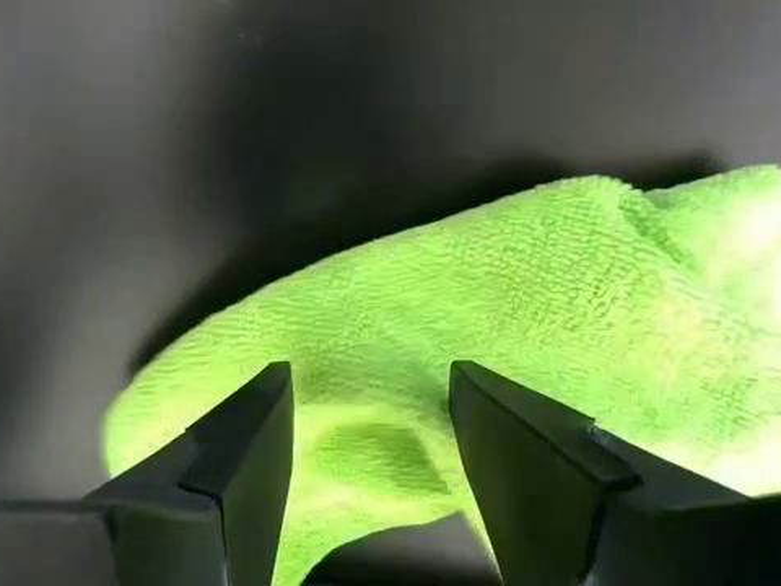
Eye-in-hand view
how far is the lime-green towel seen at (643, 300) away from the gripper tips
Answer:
6.5 cm.
